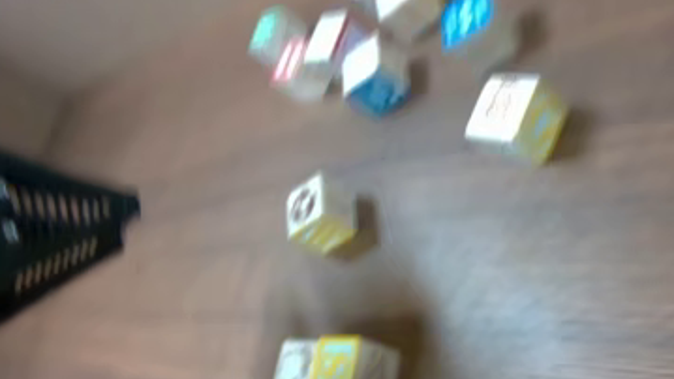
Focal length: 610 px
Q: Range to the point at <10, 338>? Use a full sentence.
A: The range from the camera to the point at <10, 338> is 72.6 centimetres.
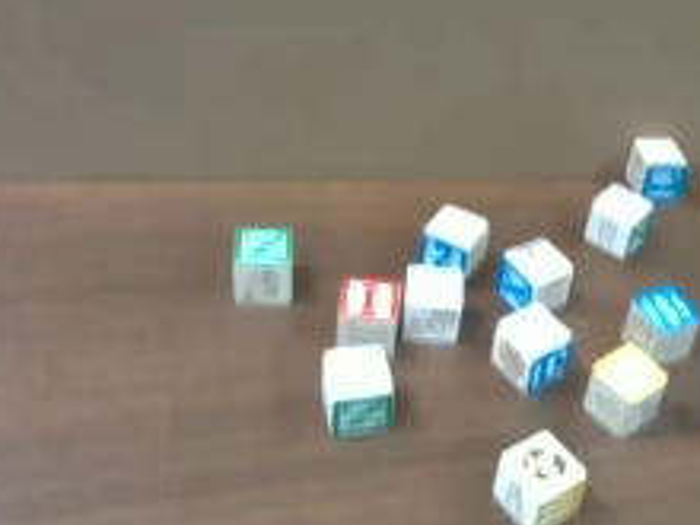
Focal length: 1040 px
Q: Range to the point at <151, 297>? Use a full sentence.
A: The range from the camera to the point at <151, 297> is 58.7 centimetres.
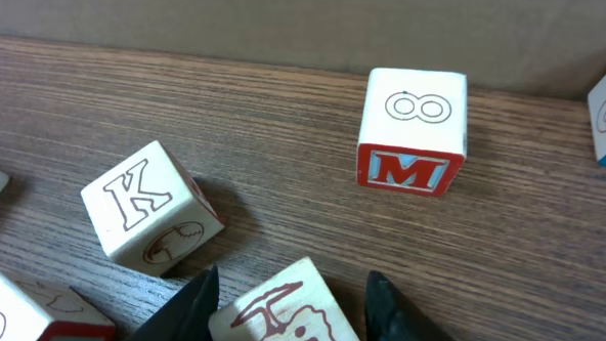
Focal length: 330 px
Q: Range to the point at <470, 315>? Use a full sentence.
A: The range from the camera to the point at <470, 315> is 10.1 centimetres.
